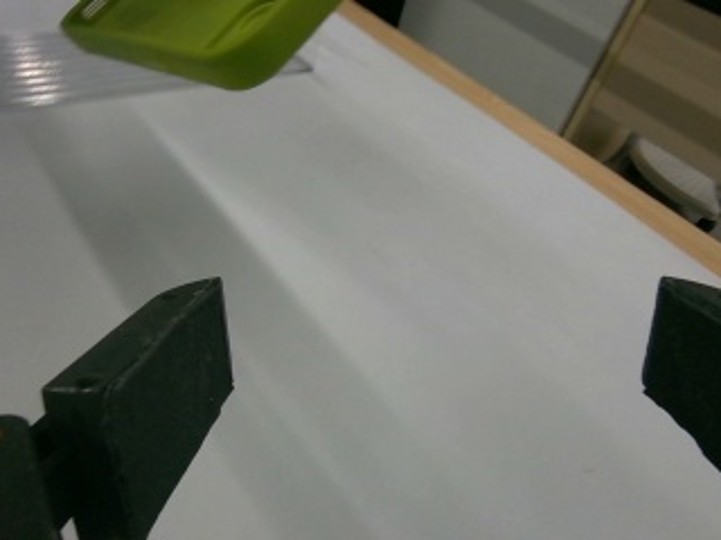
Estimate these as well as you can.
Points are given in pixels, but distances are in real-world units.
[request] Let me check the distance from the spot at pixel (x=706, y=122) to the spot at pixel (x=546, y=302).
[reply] 49.3 inches
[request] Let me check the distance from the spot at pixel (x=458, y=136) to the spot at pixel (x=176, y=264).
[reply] 10.0 inches
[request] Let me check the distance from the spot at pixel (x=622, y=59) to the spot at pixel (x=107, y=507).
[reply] 60.7 inches
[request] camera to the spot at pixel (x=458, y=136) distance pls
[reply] 15.7 inches
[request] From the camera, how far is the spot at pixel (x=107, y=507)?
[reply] 2.5 inches
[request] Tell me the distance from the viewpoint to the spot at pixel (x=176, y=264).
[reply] 9.5 inches
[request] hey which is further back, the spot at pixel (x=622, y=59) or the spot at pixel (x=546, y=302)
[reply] the spot at pixel (x=622, y=59)
